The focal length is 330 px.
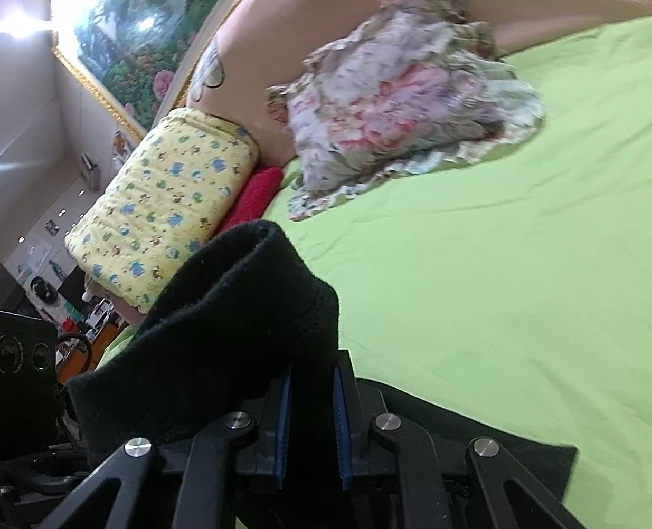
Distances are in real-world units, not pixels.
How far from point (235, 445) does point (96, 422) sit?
0.07 m

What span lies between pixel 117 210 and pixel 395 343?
2.331 feet

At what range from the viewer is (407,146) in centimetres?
41.0

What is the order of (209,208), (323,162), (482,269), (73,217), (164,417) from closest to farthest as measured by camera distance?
(164,417) → (482,269) → (323,162) → (209,208) → (73,217)

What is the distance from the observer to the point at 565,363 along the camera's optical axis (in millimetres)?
142

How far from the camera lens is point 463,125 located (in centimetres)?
34.9

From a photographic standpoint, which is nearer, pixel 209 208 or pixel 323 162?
pixel 323 162

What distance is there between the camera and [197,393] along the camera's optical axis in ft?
0.32

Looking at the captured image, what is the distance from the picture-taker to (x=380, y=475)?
0.07 m

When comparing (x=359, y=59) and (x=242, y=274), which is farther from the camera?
(x=359, y=59)

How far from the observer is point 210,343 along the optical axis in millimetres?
100

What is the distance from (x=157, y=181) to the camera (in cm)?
69.7

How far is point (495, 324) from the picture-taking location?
0.20 m

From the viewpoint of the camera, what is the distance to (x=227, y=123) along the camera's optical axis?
0.74 meters

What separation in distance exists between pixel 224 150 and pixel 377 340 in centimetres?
65.7

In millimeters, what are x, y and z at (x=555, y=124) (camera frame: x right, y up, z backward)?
(250, 153, -265)

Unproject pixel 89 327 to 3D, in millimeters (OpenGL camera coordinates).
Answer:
(-1975, -517, -2167)

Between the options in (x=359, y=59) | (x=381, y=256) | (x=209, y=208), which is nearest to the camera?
(x=381, y=256)

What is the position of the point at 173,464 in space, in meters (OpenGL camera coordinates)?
(-0.039, -0.052, -0.066)

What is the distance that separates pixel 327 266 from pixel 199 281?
0.28m

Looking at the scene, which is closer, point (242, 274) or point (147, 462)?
point (147, 462)

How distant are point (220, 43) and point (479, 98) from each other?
550 millimetres

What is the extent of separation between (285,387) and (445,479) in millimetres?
57
